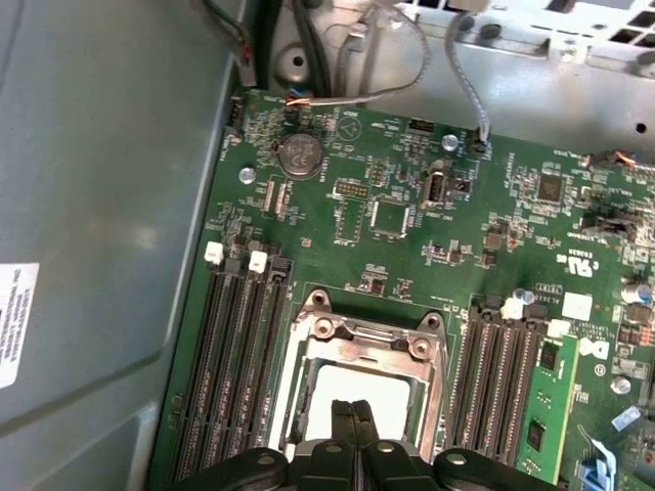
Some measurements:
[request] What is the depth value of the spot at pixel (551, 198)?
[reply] 19.5 cm.
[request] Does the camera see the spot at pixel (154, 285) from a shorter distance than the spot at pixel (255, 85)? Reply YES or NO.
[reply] YES.
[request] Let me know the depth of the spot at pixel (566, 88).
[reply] 21.2 cm.
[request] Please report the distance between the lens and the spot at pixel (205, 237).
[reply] 19.8 cm.
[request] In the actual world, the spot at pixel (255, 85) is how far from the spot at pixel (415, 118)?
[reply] 7.9 cm.
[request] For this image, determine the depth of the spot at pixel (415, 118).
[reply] 19.4 cm.
